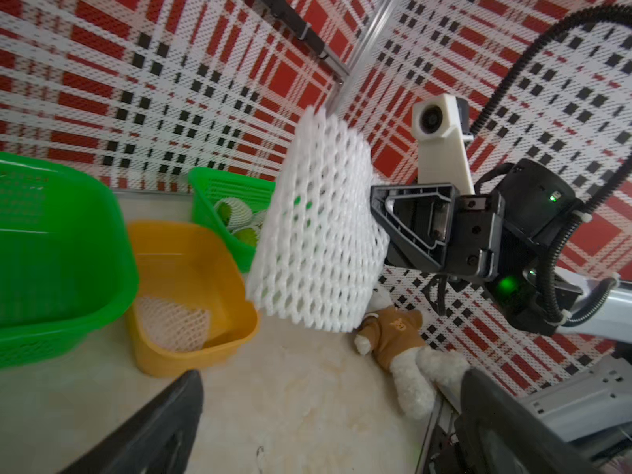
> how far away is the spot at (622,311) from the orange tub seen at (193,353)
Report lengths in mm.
478 millimetres.
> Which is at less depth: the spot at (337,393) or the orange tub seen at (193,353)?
The orange tub seen at (193,353).
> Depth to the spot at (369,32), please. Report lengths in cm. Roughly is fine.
75 centimetres.
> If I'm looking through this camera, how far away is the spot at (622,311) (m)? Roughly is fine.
0.26 metres.
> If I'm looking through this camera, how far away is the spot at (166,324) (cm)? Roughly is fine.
38 centimetres.
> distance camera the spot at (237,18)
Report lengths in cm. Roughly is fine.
53 centimetres.
